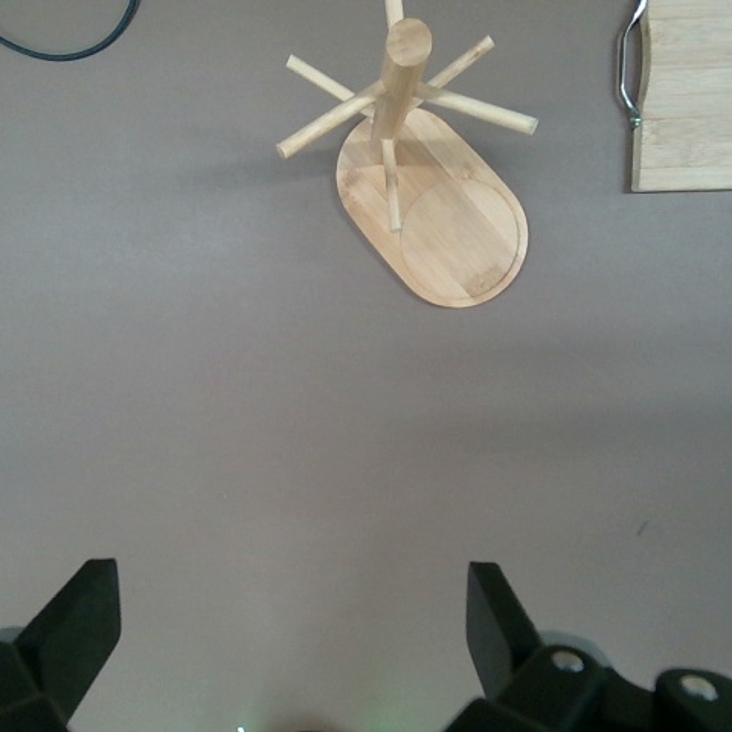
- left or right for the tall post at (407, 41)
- right
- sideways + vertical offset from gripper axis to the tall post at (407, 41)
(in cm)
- right: 5.1 centimeters / up: 22.1 centimeters
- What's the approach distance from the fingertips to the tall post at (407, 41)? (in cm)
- approx. 16.1 centimeters
